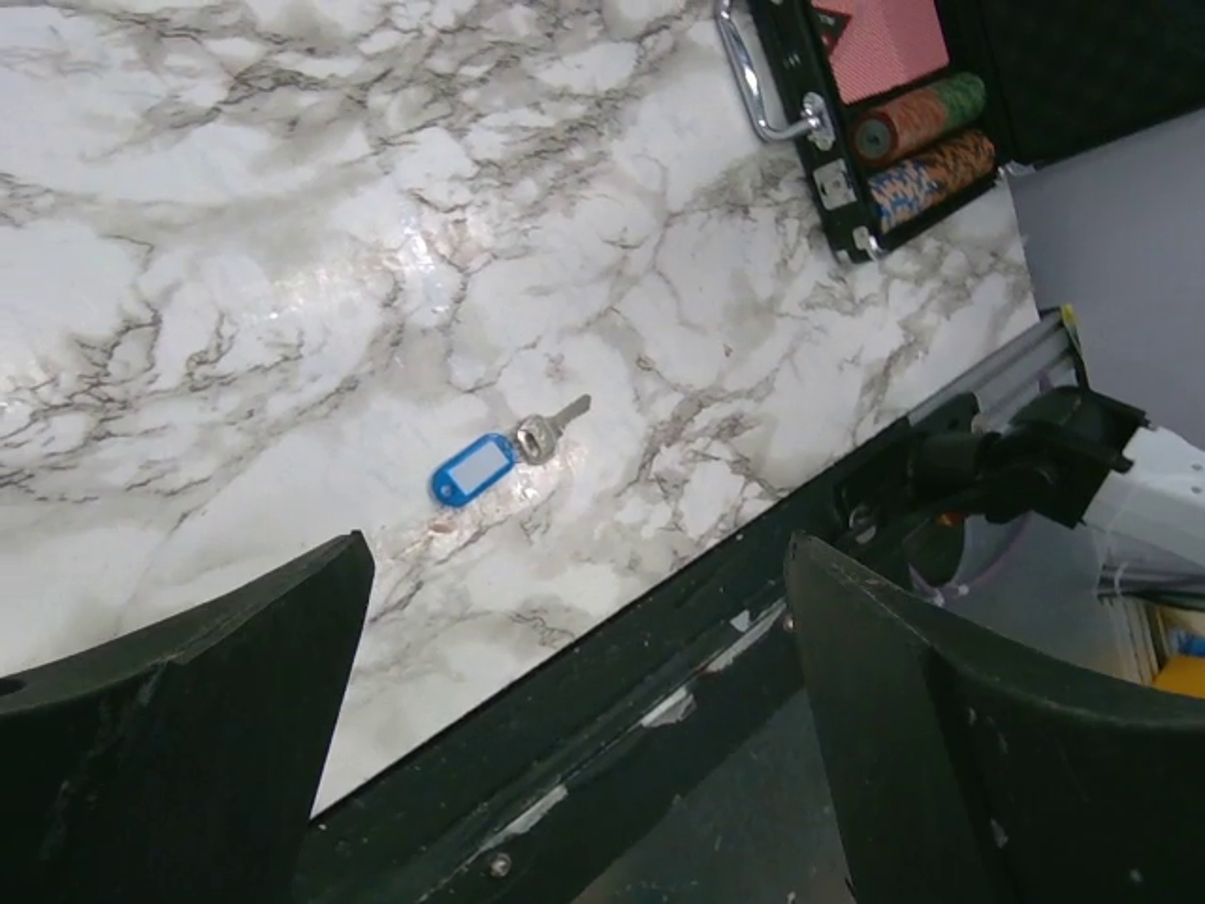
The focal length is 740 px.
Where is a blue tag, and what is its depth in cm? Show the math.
Pixel: (475, 469)
Opposite edges: (436, 498), (510, 443)
Size in pixels = √((510 − 436)² + (498 − 443)²) = 92 px
Actual size ≈ 4.8 cm
Distance = focal length × actual size ÷ size in pixels = 740 × 4.8 ÷ 92 = 38.6 cm
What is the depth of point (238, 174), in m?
0.312
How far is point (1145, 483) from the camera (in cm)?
43.8
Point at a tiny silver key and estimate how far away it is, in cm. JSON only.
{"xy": [537, 434], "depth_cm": 39.3}
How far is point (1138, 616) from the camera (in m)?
0.838
